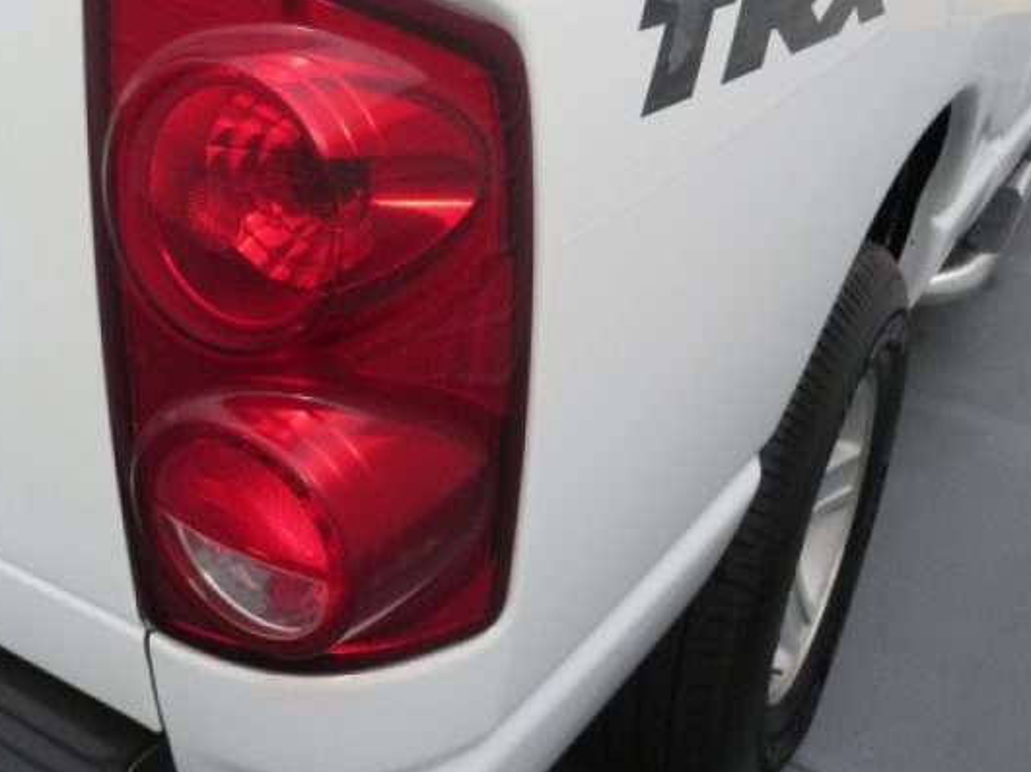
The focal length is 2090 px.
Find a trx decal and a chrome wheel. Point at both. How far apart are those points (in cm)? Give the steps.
Trx decal: at (761, 6), depth ~ 157.1 cm
Chrome wheel: at (823, 541), depth ~ 230.9 cm
Difference across the image ~ 53.1 cm
Depth difference = 230.9 - 157.1 = 73.8 cm
Total distance = sqrt(difference across the image**2 + depth difference**2) = sqrt(53.1**2 + 73.8**2) = 90.9 cm
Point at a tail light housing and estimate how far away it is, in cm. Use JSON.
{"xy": [308, 294], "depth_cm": 139.4}
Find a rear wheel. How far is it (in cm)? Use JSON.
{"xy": [777, 572], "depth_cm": 197.7}
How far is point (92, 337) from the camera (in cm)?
144.6
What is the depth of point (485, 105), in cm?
137.3
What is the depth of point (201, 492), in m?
1.445
